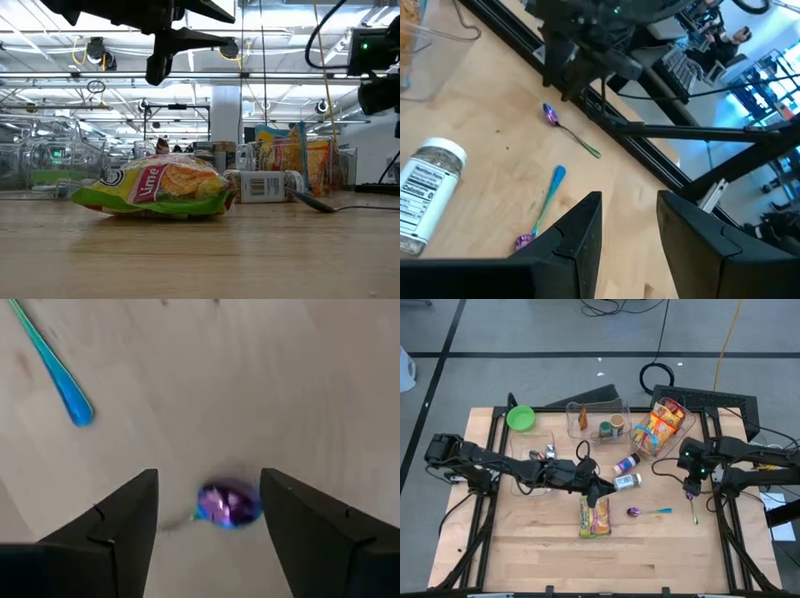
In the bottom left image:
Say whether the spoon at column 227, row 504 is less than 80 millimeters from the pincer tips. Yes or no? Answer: yes
